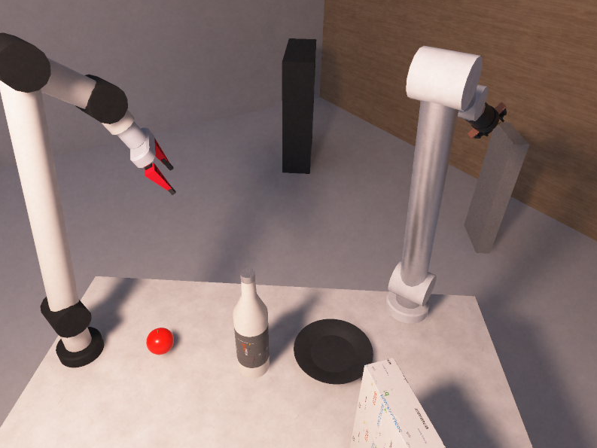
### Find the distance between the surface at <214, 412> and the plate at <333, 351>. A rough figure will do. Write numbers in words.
Three hundred seventeen millimetres.

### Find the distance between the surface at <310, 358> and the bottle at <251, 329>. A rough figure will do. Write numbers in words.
Two hundred twenty-one millimetres.

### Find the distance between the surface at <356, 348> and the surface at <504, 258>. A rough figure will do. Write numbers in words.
One thousand eight hundred sixteen millimetres.

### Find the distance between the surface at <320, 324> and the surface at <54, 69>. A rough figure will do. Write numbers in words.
Eight hundred fourteen millimetres.

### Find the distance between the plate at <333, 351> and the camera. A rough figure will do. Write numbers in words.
One thousand eighty-five millimetres.

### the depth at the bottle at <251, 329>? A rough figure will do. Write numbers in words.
Nine hundred twenty-one millimetres.

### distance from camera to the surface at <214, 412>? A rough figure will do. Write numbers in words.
Nine hundred fifty-three millimetres.

